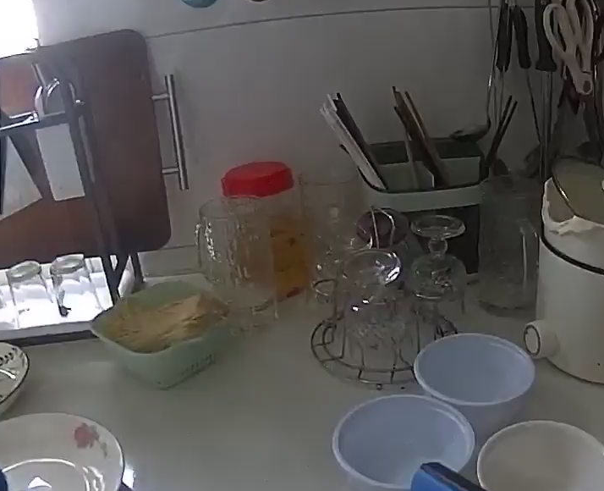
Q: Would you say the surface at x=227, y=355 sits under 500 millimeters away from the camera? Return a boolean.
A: false
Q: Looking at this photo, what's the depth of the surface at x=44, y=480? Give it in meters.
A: 0.523 meters
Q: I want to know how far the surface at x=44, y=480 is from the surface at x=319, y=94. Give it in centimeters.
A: 58.2 centimeters
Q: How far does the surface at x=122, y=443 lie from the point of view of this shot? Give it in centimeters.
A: 58.0 centimeters
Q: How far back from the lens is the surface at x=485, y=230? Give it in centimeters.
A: 73.6 centimeters
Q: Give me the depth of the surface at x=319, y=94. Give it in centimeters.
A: 82.3 centimeters
